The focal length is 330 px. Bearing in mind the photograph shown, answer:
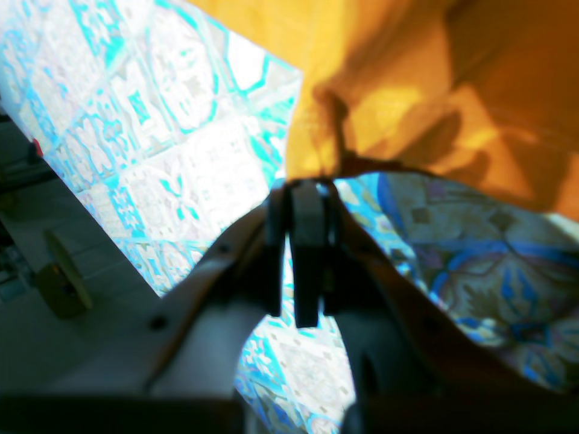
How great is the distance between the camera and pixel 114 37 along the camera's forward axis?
290 mm

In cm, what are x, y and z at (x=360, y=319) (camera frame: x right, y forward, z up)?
(1.8, 8.4, -2.7)

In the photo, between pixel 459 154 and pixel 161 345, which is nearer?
pixel 161 345

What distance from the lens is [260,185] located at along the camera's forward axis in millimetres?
231

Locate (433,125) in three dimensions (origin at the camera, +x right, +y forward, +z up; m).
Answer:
(0.053, 0.118, 0.034)

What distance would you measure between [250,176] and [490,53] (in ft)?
0.537

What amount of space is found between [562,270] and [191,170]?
0.262m

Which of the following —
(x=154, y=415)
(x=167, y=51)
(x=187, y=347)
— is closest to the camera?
(x=154, y=415)

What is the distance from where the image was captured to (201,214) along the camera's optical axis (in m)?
0.310

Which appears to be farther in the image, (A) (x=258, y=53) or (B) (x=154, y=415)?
(A) (x=258, y=53)

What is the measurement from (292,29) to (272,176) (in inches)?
3.46

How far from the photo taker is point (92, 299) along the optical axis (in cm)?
194.9

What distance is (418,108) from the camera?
119 millimetres

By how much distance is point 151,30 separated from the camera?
245mm

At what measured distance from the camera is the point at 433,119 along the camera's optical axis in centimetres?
11.8

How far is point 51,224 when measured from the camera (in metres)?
2.225

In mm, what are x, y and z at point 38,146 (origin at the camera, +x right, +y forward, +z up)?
(-510, 684, 143)

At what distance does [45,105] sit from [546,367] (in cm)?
68.6

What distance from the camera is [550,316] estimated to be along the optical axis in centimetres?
12.7

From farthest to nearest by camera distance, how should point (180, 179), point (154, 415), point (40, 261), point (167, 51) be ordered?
point (40, 261), point (180, 179), point (167, 51), point (154, 415)

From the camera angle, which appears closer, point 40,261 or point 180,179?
point 180,179

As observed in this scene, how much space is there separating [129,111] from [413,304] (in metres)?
0.342

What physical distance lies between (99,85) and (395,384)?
0.406 m
